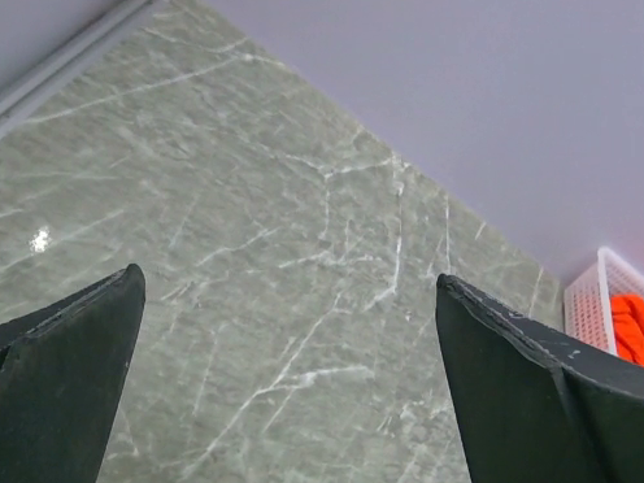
> Who's closer to the camera, the spot at pixel (x=214, y=260) or the spot at pixel (x=387, y=35)?
spot at pixel (x=214, y=260)
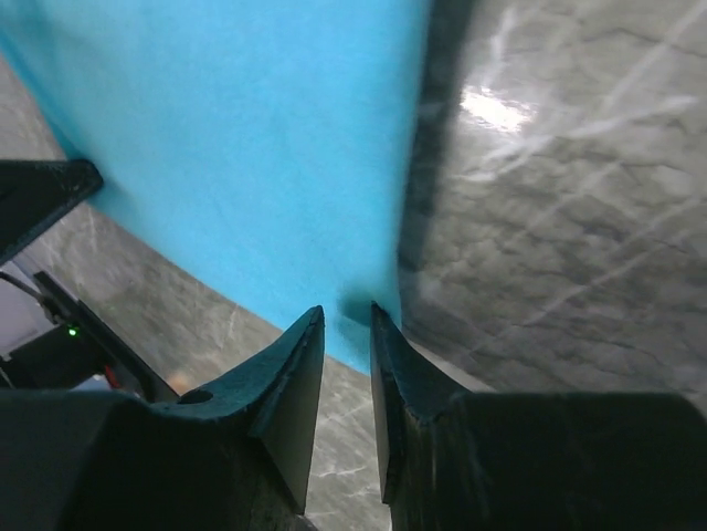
> Who's closer to the camera, the spot at pixel (x=412, y=281) or the spot at pixel (x=82, y=157)?
spot at pixel (x=412, y=281)
